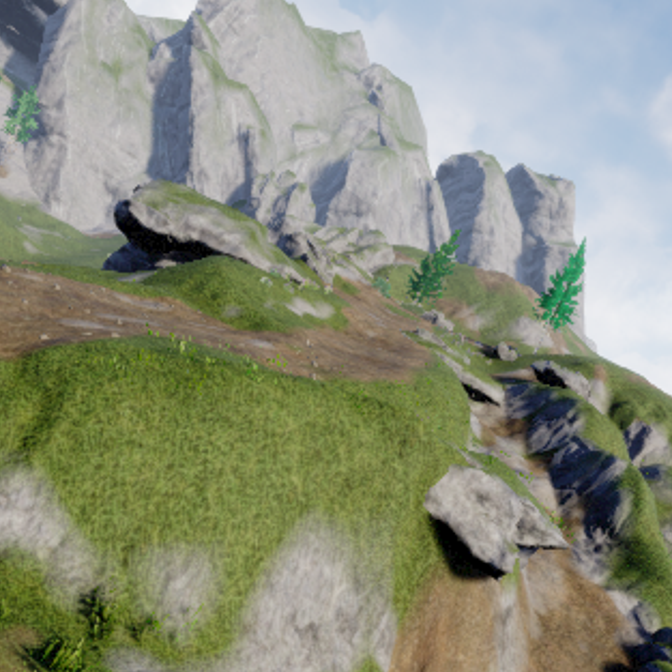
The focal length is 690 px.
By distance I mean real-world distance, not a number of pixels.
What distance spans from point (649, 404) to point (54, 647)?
49.7 meters

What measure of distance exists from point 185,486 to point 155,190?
119ft

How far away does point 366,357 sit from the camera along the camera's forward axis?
107 ft

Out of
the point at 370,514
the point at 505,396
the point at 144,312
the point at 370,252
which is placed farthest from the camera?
the point at 370,252

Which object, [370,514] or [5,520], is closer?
[5,520]

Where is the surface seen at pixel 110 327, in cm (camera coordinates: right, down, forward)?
(-686, -11, 2142)

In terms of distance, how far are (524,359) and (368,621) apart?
4407 cm

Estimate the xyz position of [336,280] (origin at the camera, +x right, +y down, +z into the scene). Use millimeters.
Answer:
(81, -4246, 58701)

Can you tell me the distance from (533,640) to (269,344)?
14.8 m

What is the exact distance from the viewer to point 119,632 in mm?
13857

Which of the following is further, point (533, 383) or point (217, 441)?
point (533, 383)

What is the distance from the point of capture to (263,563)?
16.4 meters

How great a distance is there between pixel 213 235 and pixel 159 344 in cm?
2661

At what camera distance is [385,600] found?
18.1 meters

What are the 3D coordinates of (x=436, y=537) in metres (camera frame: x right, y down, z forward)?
(2.95, 5.96, 19.32)

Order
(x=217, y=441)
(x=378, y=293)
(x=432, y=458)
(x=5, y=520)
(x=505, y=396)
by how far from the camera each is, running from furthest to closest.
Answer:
(x=378, y=293) → (x=505, y=396) → (x=432, y=458) → (x=217, y=441) → (x=5, y=520)

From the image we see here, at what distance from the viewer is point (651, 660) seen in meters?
21.8

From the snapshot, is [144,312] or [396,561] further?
[144,312]

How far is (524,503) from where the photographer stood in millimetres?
20038

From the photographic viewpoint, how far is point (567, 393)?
43.6 meters

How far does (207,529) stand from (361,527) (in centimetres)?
440

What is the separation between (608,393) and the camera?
53303 millimetres

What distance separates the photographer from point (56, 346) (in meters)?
18.2
